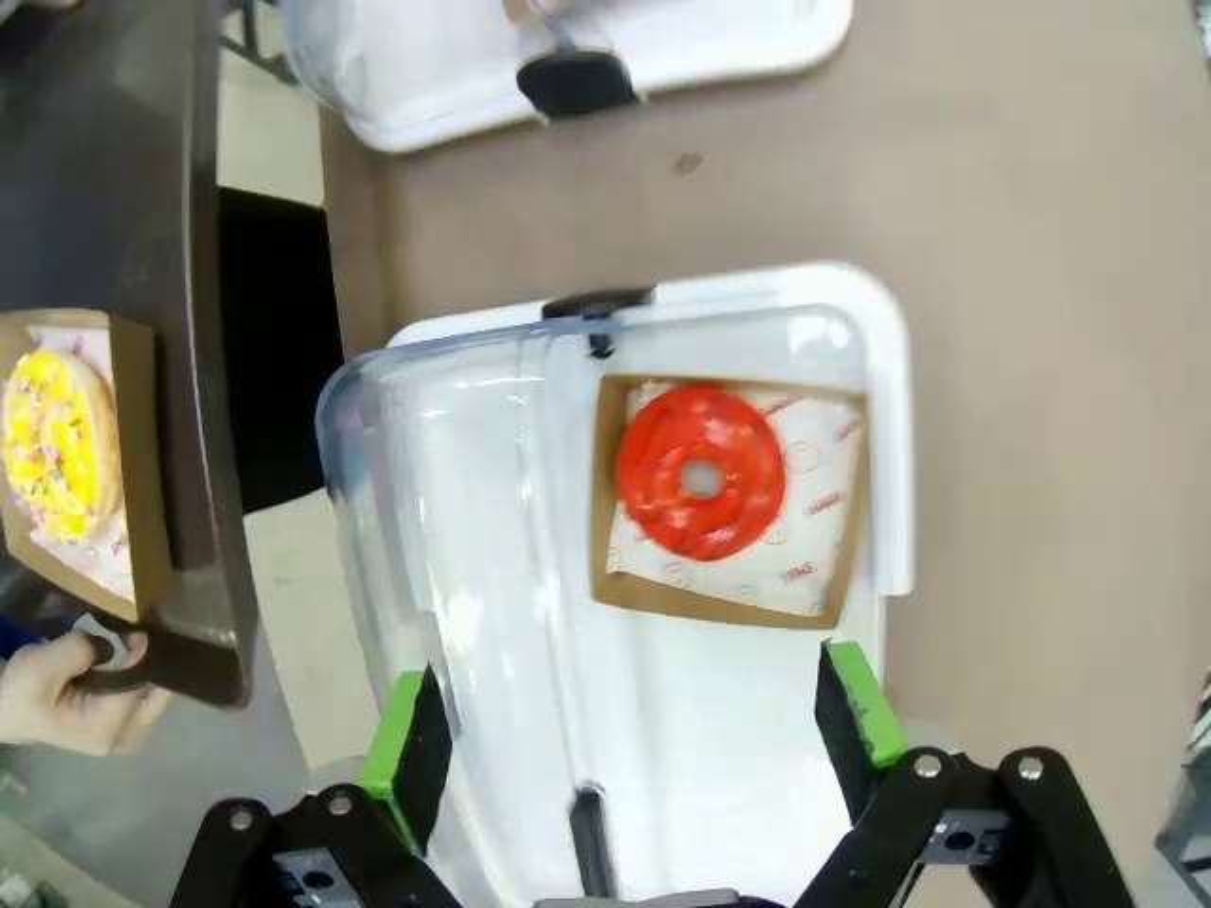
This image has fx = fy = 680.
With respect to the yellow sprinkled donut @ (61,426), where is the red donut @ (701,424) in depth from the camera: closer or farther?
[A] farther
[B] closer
A

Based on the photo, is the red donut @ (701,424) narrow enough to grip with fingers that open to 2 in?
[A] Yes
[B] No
B

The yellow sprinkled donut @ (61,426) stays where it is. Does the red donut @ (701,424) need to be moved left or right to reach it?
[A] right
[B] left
B

